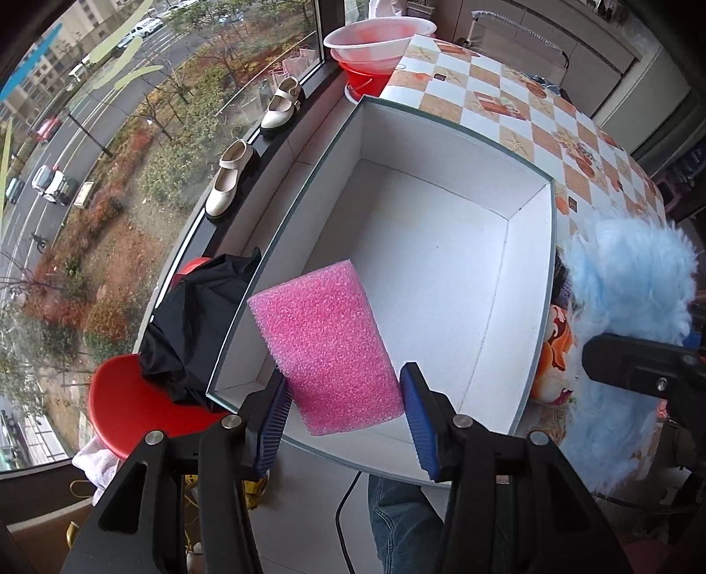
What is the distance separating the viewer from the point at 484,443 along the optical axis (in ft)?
0.208

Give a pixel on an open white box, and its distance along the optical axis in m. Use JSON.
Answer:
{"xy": [441, 247], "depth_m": 0.271}

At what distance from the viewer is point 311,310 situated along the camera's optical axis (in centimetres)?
10.1

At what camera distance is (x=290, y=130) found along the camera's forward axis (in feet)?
2.550

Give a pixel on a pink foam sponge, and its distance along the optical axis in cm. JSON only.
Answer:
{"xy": [327, 345], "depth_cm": 10.2}

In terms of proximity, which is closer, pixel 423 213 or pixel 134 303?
pixel 423 213

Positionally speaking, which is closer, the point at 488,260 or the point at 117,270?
the point at 488,260

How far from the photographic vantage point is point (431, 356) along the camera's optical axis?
0.250m

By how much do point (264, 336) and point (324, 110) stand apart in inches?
45.06

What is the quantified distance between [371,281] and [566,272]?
219mm

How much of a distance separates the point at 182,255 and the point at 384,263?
0.645 metres

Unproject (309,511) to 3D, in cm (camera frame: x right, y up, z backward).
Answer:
(-12.0, -69.1, -69.2)

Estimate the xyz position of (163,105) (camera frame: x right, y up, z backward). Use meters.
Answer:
(-1.856, 1.984, -1.724)

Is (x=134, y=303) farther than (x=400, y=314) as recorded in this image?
Yes

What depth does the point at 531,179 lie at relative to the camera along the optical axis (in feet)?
0.666

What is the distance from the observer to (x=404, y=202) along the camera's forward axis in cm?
28.2

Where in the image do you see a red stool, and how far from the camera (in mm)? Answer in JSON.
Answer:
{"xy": [133, 406], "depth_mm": 340}

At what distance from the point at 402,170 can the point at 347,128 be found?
0.108 metres

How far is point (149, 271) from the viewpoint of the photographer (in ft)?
4.151

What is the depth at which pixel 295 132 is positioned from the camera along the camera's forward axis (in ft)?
2.686
